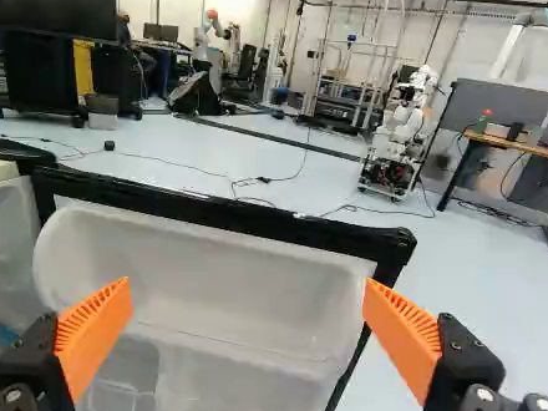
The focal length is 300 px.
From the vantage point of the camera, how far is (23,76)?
312.8 centimetres

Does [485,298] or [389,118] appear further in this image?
[389,118]

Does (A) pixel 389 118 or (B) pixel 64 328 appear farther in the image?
(A) pixel 389 118

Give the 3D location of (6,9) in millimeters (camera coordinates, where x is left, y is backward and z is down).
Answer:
(2768, -2898, -2040)

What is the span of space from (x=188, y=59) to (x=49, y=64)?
3565 mm

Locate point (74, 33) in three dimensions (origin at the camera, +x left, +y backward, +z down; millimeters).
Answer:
(2207, -3179, -1902)

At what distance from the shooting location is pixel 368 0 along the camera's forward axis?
7357mm

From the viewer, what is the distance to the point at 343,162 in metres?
4.070

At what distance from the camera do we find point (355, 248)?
0.347m

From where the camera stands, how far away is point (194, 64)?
17.858 ft

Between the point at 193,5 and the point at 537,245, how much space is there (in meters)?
7.943

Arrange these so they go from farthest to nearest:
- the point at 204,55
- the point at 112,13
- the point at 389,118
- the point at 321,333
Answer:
the point at 204,55 > the point at 112,13 > the point at 389,118 > the point at 321,333

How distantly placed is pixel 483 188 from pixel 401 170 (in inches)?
45.29

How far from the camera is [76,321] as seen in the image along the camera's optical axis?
0.127 m

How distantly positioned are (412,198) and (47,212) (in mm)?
3354

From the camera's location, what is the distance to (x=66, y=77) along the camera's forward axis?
331.3cm

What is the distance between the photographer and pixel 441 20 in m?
6.988

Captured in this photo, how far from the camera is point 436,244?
232.2 centimetres

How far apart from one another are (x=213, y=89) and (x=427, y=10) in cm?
508.1

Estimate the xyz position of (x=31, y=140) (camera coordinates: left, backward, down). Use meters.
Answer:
(2.426, -2.808, -0.654)

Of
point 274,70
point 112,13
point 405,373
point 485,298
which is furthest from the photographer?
point 274,70

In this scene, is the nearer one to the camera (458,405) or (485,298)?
(458,405)

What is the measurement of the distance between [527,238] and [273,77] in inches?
284.12
